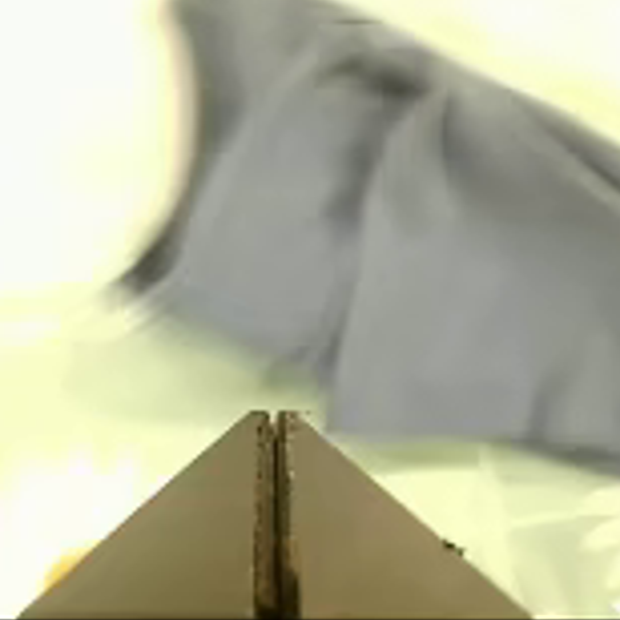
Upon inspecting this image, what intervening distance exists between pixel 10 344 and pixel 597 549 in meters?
0.317

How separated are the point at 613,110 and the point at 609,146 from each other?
1.8cm

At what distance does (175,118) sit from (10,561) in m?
0.189

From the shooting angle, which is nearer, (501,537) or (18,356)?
(18,356)

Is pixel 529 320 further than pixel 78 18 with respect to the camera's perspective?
Yes

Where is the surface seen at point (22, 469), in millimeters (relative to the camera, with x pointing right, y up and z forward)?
(-114, -63, 382)

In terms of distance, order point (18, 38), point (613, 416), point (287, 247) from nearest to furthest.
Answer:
point (18, 38) < point (287, 247) < point (613, 416)

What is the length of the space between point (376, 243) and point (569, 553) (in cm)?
19.8

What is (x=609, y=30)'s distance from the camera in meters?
0.464

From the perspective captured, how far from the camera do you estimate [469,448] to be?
0.468 metres

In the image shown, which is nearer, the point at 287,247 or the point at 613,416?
the point at 287,247

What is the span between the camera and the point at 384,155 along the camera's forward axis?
42.6cm

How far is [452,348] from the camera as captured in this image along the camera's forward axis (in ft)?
1.499

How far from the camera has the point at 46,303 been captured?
37.6cm

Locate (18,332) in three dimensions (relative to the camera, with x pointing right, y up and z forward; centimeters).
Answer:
(-11.3, -0.9, 37.3)

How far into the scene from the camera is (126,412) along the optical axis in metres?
0.397

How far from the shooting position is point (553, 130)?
46.3 cm

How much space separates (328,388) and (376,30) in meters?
0.158

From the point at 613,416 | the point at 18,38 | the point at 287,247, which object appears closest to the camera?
the point at 18,38

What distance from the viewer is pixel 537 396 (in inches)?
18.92

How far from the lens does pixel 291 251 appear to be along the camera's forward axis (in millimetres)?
415

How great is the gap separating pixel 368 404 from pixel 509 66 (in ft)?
0.552

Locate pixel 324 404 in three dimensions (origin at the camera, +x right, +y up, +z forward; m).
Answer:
(0.006, -0.042, 0.433)
